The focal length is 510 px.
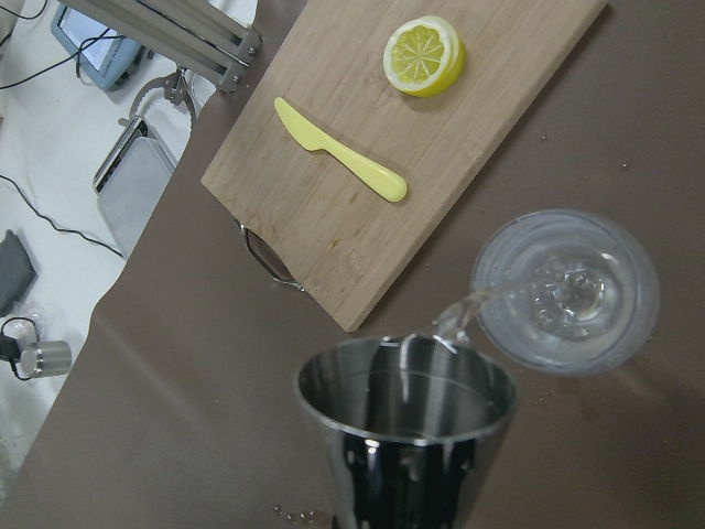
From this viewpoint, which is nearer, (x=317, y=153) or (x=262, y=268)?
(x=317, y=153)

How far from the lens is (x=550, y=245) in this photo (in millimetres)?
209

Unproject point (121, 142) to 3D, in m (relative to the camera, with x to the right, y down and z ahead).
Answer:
(-0.345, -0.186, 0.763)

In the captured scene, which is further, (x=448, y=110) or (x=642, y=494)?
(x=448, y=110)

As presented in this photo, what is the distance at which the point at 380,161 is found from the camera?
0.442m

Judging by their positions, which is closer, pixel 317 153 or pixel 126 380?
pixel 317 153

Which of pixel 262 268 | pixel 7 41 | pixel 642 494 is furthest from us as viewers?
pixel 7 41

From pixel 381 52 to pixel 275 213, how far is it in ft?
0.574

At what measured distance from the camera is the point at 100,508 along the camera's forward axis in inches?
24.63

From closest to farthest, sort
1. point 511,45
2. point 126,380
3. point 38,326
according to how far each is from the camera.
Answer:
point 511,45, point 126,380, point 38,326

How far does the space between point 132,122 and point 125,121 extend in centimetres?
3.6

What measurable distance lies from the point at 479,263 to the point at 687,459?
24.2 centimetres

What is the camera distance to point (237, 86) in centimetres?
54.3

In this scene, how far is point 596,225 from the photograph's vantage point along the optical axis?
197 millimetres

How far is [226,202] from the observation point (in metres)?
0.528

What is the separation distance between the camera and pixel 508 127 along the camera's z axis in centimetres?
39.6

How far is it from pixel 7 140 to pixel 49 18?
0.800 ft

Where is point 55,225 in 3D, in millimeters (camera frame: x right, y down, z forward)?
(-513, -73, 882)

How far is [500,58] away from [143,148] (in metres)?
0.527

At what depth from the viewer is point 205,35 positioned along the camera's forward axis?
19.11 inches

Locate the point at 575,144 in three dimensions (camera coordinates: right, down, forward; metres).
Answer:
(0.165, -0.091, 0.381)

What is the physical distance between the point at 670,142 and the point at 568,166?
0.066 metres

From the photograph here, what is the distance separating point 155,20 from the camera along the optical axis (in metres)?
0.444
